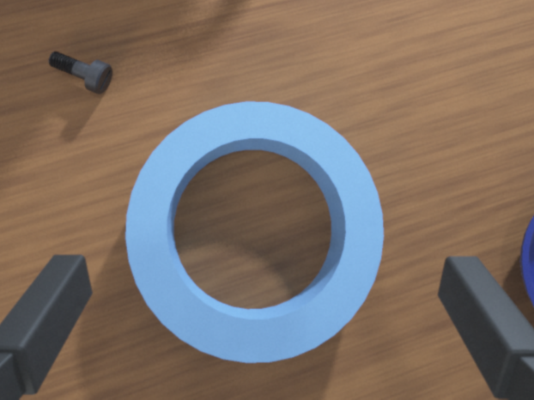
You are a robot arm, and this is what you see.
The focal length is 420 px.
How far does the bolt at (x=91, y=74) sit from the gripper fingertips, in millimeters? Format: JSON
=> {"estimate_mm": 128}
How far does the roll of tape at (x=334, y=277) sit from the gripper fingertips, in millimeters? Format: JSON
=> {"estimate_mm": 65}
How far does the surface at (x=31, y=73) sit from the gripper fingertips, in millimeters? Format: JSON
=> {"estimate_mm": 160}
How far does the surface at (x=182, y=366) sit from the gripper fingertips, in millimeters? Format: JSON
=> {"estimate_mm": 96}
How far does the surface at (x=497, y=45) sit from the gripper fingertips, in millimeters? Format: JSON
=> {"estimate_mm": 193}
